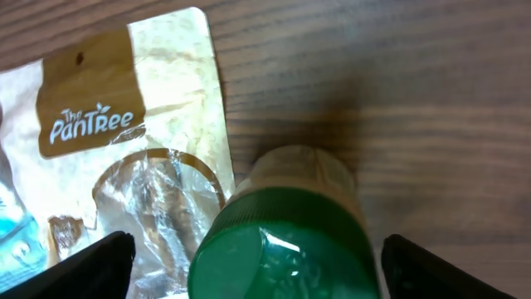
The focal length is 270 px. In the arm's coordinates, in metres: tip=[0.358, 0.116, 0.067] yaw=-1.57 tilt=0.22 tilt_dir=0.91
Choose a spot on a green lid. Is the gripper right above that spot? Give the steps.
Green lid: at (282, 250)
Going straight down, the gripper lands at: (262, 247)
Gap right in the picture ≈ 0.008 m
Gap up in the picture ≈ 0.012 m
Picture right, in the arm's axes = (cos(yaw), sin(yaw)) = (cos(-1.57), sin(-1.57)) = (0.001, -1.000)
Picture up, in the arm's axes = (-sin(yaw), cos(yaw)) = (1.000, 0.001)
Move = gap right × picture right + gap up × picture up = 0.008 × (0.001, -1.000) + 0.012 × (1.000, 0.001) = (0.012, -0.008) m
Goal = tip + move = (0.358, 0.116) + (0.012, -0.008) = (0.370, 0.108) m
Length of the move = √(0.012² + (-0.008)²) = 0.014 m
Lined up (within 0.02 m)? 0.014 < 0.02, so yes
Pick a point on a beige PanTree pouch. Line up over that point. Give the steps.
Beige PanTree pouch: at (125, 124)
Going straight down, the gripper lands at: (262, 247)
Gap right in the picture ≈ -0.090 m
Gap up in the picture ≈ 0.029 m
Picture right, in the arm's axes = (cos(yaw), sin(yaw)) = (cos(-1.57), sin(-1.57)) = (0.001, -1.000)
Picture up, in the arm's axes = (-sin(yaw), cos(yaw)) = (1.000, 0.001)
Move = gap right × picture right + gap up × picture up = -0.090 × (0.001, -1.000) + 0.029 × (1.000, 0.001) = (0.029, 0.090) m
Goal = tip + move = (0.358, 0.116) + (0.029, 0.090) = (0.387, 0.206) m
Length of the move = √(0.029² + 0.090²) = 0.095 m
Already lined up (within 0.02 m)? 0.095 ≥ 0.02, so no
